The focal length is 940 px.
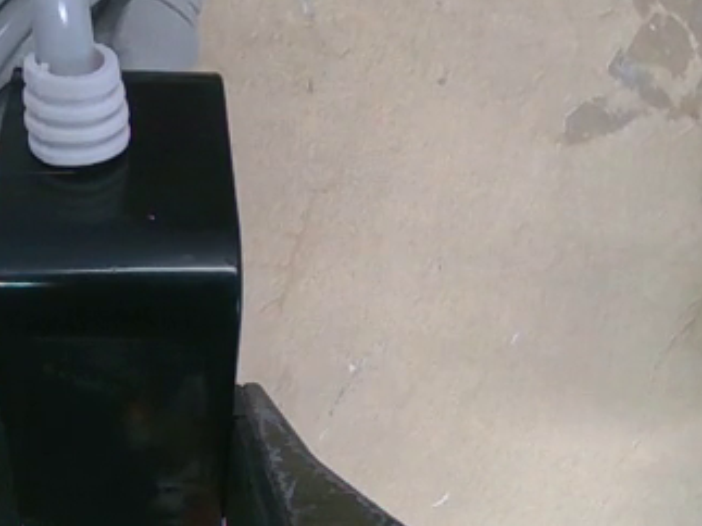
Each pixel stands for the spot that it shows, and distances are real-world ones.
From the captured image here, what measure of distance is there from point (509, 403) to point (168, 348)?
8.97 inches

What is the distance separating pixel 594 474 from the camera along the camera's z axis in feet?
1.175

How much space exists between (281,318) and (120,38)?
4.50 inches

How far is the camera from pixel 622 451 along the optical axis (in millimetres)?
364

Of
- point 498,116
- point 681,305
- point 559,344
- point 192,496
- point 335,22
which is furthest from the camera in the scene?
point 681,305

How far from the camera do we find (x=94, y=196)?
4.40 inches

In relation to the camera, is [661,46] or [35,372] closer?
[35,372]

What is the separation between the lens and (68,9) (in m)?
0.108

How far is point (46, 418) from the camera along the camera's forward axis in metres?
0.120

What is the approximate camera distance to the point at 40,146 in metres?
0.112

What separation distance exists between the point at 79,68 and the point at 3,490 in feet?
0.178

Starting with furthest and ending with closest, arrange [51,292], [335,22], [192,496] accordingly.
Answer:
[335,22] > [192,496] > [51,292]

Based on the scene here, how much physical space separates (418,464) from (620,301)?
96 mm

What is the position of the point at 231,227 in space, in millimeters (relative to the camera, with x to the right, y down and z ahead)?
(-15, -4, 114)

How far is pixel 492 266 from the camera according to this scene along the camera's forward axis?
0.313 m

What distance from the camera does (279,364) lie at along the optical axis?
27.5cm

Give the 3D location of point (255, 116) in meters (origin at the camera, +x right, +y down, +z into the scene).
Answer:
(-0.027, -0.040, 0.256)

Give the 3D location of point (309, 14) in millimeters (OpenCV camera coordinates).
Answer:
(-12, -69, 261)

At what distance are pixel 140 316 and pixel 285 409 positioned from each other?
172mm

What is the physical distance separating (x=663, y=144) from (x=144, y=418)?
0.269m

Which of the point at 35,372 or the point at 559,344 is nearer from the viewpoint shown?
the point at 35,372

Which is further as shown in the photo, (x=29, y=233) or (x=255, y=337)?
(x=255, y=337)

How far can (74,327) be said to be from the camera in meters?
0.110
